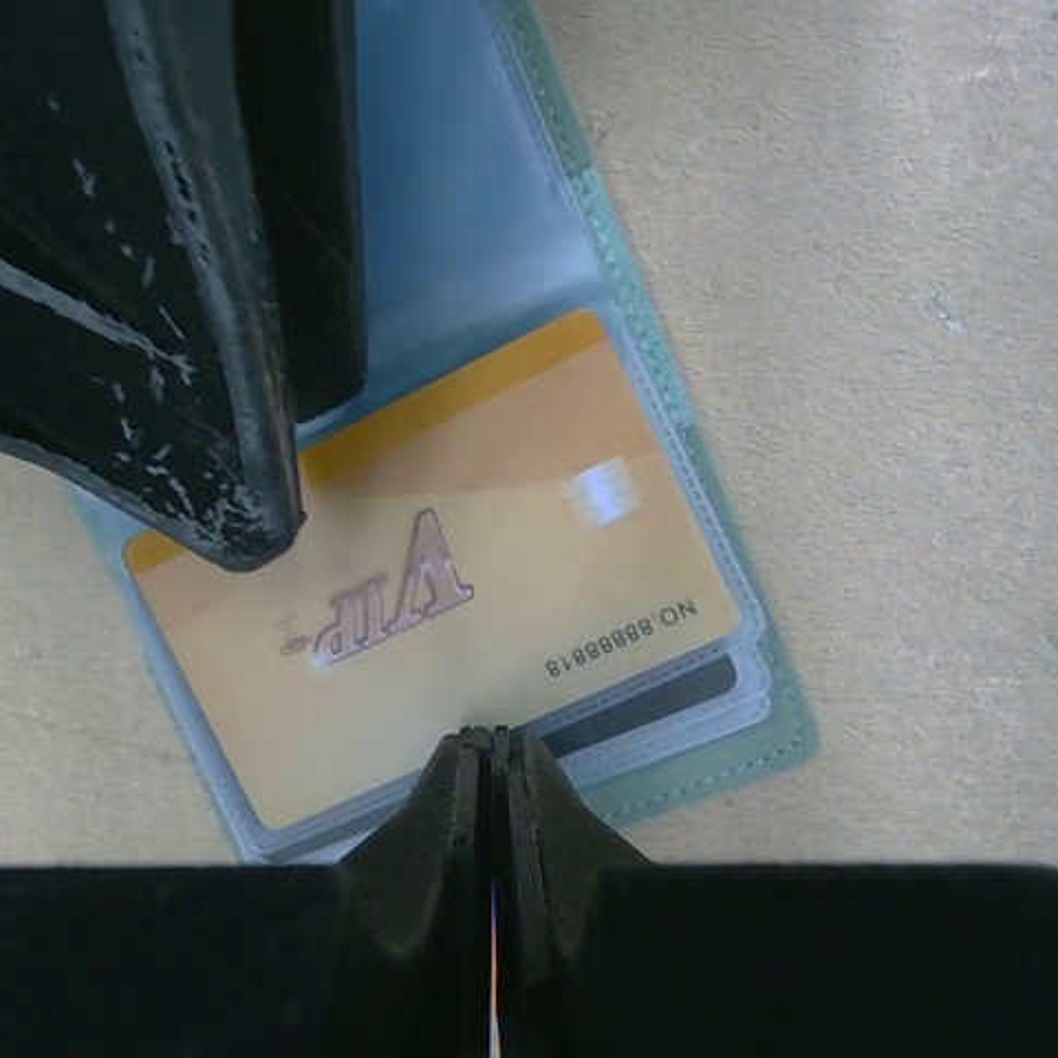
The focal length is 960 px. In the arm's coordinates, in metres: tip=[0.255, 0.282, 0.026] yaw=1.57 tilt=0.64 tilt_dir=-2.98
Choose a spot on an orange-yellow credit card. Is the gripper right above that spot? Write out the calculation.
Orange-yellow credit card: at (494, 578)
Where the gripper would land: (506, 734)
Offset right in the image ≈ -0.001 m
Offset up in the image ≈ 0.029 m
Image right, in the arm's axes = (cos(yaw), sin(yaw)) = (cos(1.57), sin(1.57)) = (0.001, 1.000)
Image up, in the arm's axes = (-sin(yaw), cos(yaw)) = (-1.000, 0.001)
Move = offset right * image right + offset up * image up = -0.001 * (0.001, 1.000) + 0.029 * (-1.000, 0.001) = (-0.029, -0.001) m
Target = tip + move = (0.255, 0.282) + (-0.029, -0.001) = (0.226, 0.281) m
Distance to move = sqrt((-0.029)^2 + (-0.001)^2) = 0.029 m
Lined up (within 0.02 m)? 0.029 >= 0.02, so no
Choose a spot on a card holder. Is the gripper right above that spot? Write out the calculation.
Card holder: at (494, 247)
Where the gripper would land: (506, 734)
Offset right in the image ≈ -0.001 m
Offset up in the image ≈ 0.082 m
Image right, in the arm's axes = (cos(yaw), sin(yaw)) = (cos(1.57), sin(1.57)) = (0.001, 1.000)
Image up, in the arm's axes = (-sin(yaw), cos(yaw)) = (-1.000, 0.001)
Move = offset right * image right + offset up * image up = -0.001 * (0.001, 1.000) + 0.082 * (-1.000, 0.001) = (-0.082, -0.001) m
Target = tip + move = (0.255, 0.282) + (-0.082, -0.001) = (0.173, 0.281) m
Distance to move = sqrt((-0.082)^2 + (-0.001)^2) = 0.082 m
Lined up (within 0.02 m)? 0.082 >= 0.02, so no
